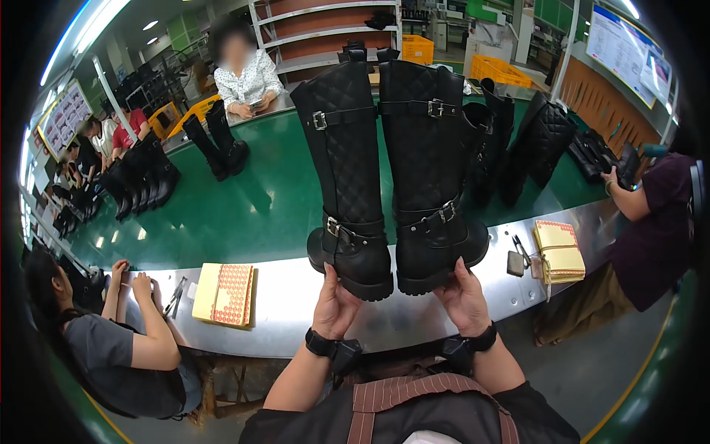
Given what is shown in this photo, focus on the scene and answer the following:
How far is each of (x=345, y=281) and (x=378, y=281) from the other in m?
0.056

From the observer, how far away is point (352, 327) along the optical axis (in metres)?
0.491

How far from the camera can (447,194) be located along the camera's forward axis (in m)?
0.295

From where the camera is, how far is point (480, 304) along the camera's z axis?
295 millimetres

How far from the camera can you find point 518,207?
2.055 feet

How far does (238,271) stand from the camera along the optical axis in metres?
0.499

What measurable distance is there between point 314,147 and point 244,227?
0.454m

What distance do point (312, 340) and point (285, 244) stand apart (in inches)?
12.77

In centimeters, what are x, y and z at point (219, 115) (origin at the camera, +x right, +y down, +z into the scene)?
(-49.2, -35.8, 61.8)

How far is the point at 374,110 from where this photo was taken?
23.3 cm

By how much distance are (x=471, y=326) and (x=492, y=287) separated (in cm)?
20.9

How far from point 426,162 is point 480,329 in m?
0.268

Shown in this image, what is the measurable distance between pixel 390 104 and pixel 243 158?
2.542 ft

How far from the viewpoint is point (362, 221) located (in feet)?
0.964

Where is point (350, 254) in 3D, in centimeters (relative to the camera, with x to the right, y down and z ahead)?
(-1.4, 5.0, 31.3)

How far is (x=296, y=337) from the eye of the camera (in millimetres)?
424

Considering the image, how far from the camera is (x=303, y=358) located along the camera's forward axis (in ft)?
1.050

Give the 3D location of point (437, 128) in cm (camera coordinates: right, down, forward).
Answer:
(9.7, -11.3, 25.9)
